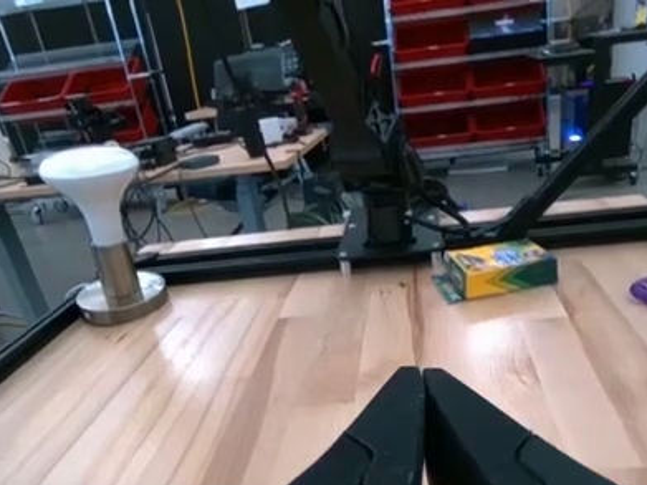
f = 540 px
How long is it, the box located at x=493, y=270? I need it in centimeters. Round it.
Answer:
11 cm
